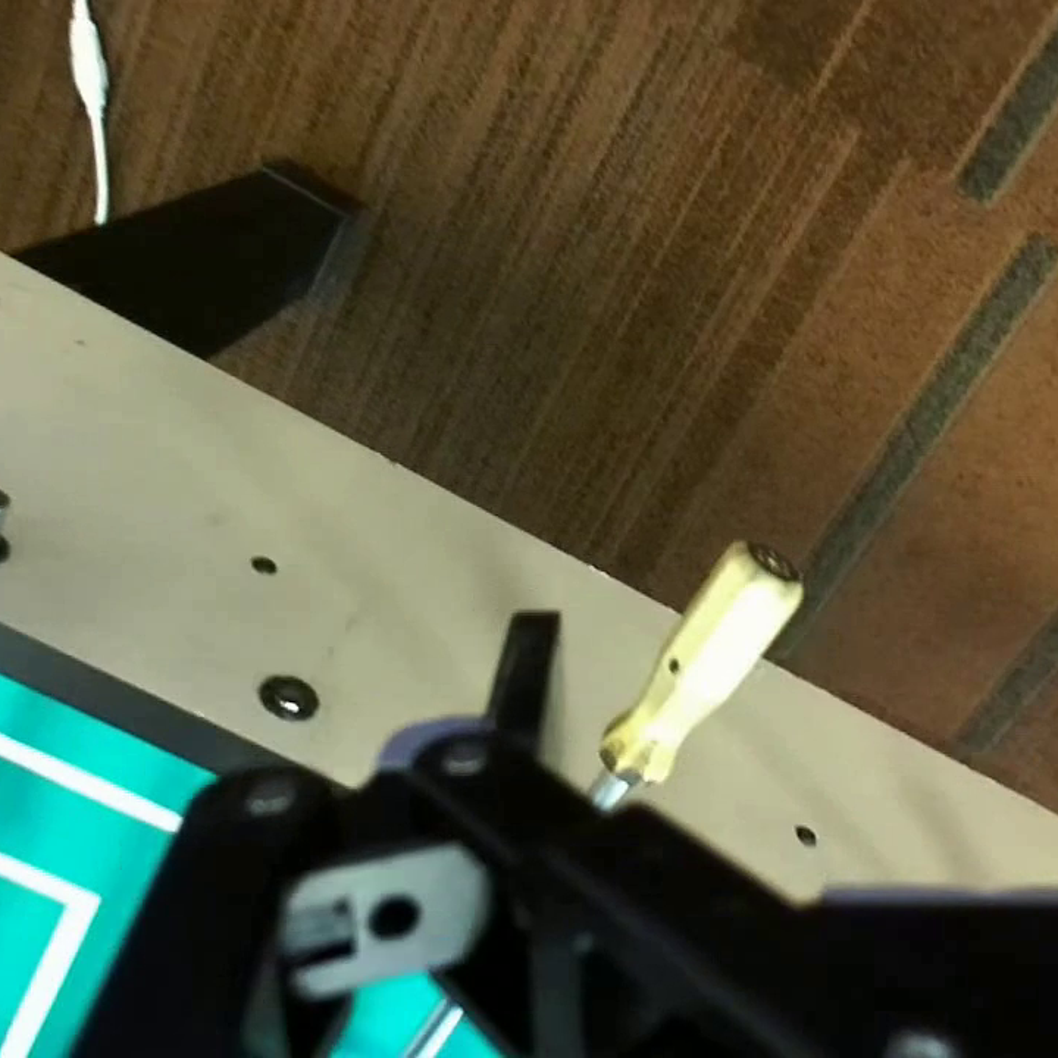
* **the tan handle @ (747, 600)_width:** 3.6 cm
